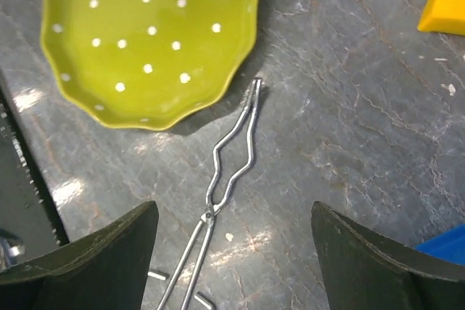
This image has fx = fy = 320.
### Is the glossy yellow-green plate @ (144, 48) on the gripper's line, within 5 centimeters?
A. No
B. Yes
A

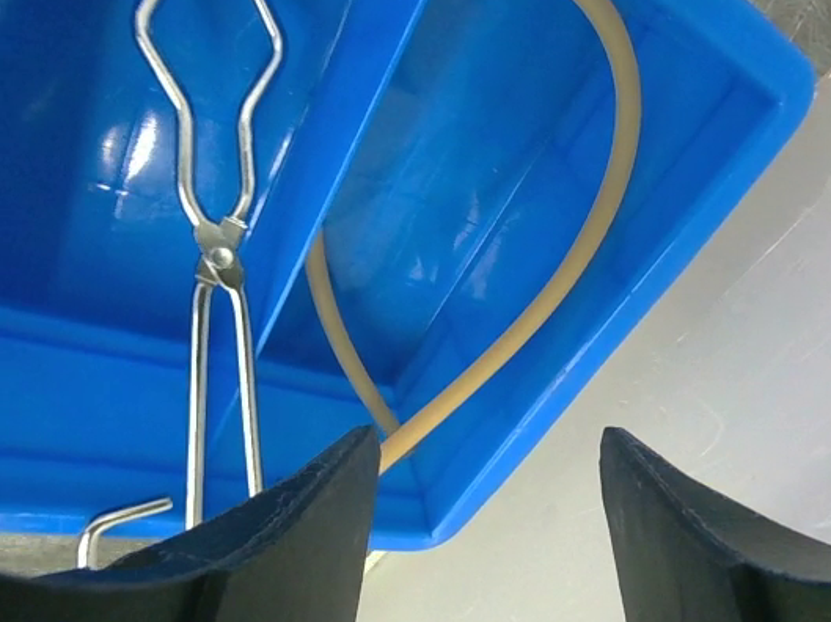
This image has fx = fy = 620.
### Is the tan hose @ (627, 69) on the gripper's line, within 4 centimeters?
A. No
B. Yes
A

